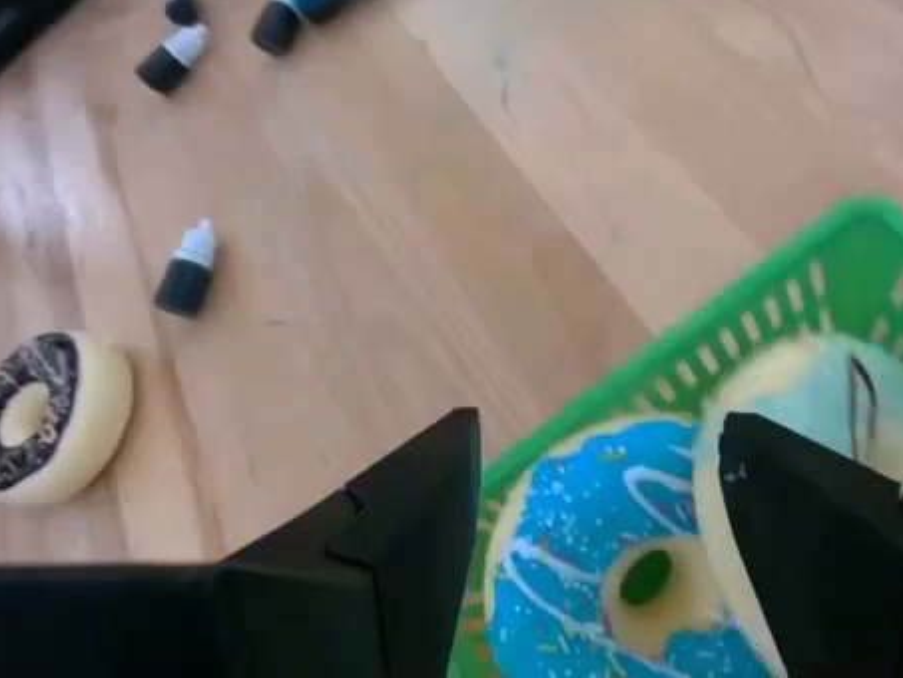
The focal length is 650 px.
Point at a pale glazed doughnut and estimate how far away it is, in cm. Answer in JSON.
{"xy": [826, 385], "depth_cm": 13.9}
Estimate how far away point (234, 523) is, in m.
0.26
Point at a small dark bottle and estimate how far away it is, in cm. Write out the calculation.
Pixel: (188, 272)
Edges: (174, 312), (210, 221)
Apparent span = √((210 − 174)² + (312 − 221)²) = 98 px
Physical span ≈ 4.7 cm
Distance from the camera = focal length × physical span ÷ apparent span = 650 × 4.7 ÷ 98 = 31.2 cm
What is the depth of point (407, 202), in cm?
28.5
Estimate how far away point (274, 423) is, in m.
0.27
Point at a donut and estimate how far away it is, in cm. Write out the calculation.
Pixel: (50, 415)
Edges: (10, 500), (91, 338)
Apparent span = √((91 − 10)² + (500 − 338)²) = 181 px
Physical span ≈ 7.8 cm
Distance from the camera = focal length × physical span ÷ apparent span = 650 × 7.8 ÷ 181 = 28.0 cm
